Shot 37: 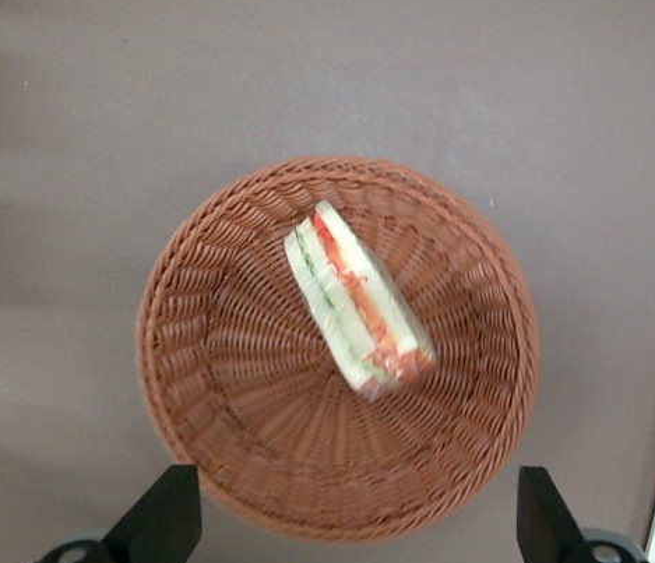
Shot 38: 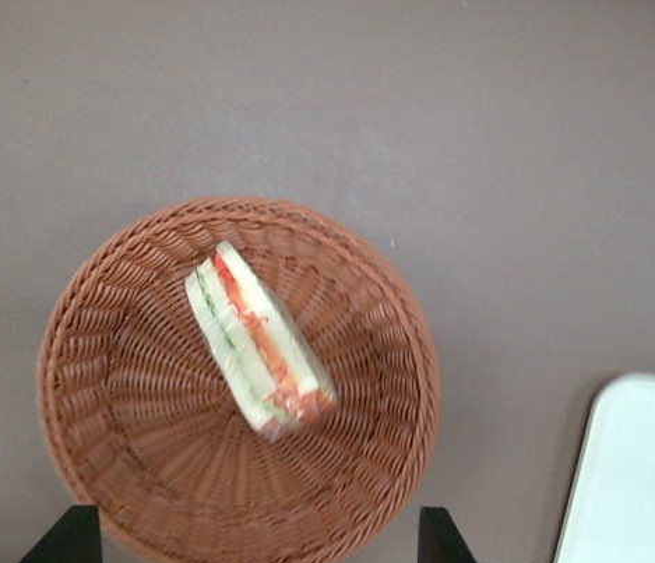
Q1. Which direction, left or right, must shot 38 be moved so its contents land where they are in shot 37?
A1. Right

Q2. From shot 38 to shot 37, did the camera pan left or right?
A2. Left

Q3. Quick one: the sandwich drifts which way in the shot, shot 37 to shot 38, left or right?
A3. Left

